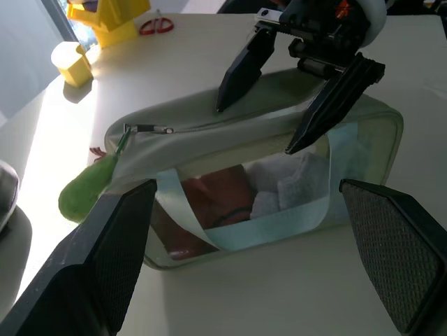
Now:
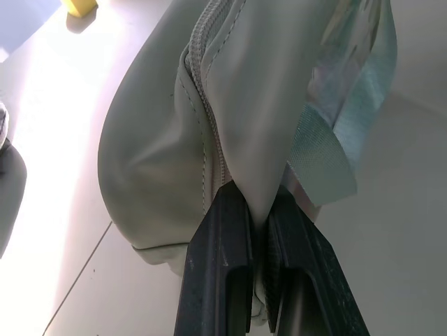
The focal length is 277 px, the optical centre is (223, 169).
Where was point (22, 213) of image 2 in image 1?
[29, 270]
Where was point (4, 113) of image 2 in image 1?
[17, 179]
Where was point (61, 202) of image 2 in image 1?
hidden
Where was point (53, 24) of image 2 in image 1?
[51, 91]
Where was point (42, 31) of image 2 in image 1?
[41, 97]
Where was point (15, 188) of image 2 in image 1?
[22, 246]
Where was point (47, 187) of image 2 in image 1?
[52, 246]
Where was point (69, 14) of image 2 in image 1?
[66, 83]
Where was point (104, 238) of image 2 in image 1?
hidden
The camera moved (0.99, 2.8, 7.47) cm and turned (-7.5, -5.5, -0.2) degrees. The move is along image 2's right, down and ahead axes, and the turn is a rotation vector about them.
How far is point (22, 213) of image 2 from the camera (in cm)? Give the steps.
Same point in image 1: (29, 270)
Lens distortion: small
Corrected for the turn = (29, 270) rotated by (7.5, 5.5, 0.2) degrees = (72, 225)
Parallax in x = 72 − 22 = 50 px
Pixels from centre = 72 − 223 = -151 px
Depth = (focal length × move right − pixels from centre × move ahead) / parallax = (277 × 0.99 − (-151) × 7.47) / 50 = (274.23 − (-1127.97)) / 50 = 1402.2 / 50 = 28.0 cm
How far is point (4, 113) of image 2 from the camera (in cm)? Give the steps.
Same point in image 1: (17, 179)
Lens distortion: too large to triangulate
Depth by eye ≈ 31.7 cm
